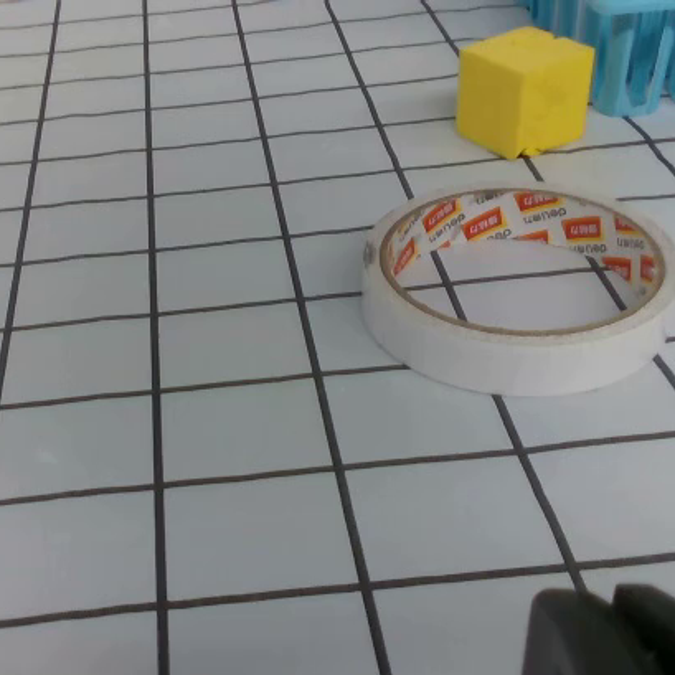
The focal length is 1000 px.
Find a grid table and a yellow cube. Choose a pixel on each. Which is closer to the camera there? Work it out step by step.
Grid table: pixel (103, 494), depth ≈ 29.3 cm
Yellow cube: pixel (525, 91), depth ≈ 41.7 cm
Comparison: 29.3 < 41.7
Closer to the camera: grid table
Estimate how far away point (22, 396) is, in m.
0.331
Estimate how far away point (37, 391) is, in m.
0.333
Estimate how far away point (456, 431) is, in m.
0.304
